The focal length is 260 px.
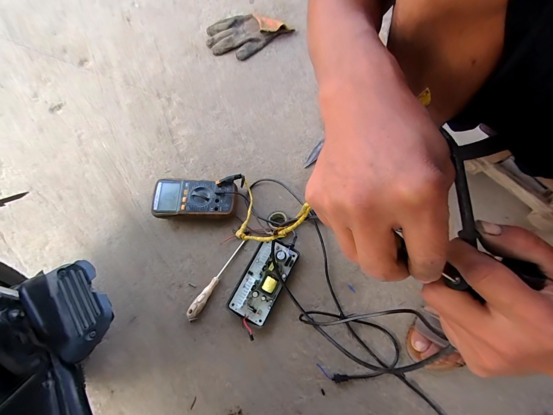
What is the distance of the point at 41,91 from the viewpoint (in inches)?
29.12

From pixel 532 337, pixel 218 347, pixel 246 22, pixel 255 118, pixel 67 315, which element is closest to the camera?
pixel 532 337

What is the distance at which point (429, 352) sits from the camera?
0.46m

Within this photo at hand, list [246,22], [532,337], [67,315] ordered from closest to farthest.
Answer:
[532,337]
[67,315]
[246,22]

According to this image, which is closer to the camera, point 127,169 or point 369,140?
point 369,140

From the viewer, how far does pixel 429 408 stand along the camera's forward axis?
45.4cm

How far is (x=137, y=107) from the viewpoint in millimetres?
712

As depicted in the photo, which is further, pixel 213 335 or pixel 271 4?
pixel 271 4

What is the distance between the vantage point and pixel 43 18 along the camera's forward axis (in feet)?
2.56

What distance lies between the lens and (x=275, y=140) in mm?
650

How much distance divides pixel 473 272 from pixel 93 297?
0.47 m

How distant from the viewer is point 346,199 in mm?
154

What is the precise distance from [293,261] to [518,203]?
0.47 m

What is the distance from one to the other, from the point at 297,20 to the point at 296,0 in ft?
0.23

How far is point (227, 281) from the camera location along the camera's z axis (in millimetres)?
556

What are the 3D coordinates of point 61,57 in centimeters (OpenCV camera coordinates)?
(-62.8, -43.7, 76.3)

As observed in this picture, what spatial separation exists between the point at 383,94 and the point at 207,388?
0.56m

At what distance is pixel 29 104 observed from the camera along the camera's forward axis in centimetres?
73.3

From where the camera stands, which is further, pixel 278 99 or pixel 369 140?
pixel 278 99

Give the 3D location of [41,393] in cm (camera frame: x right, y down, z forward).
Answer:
(-28.5, 22.5, 31.6)

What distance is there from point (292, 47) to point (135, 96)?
1.500 feet

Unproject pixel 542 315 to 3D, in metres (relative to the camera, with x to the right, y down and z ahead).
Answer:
(0.153, 0.062, 0.150)

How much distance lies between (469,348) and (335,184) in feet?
0.51
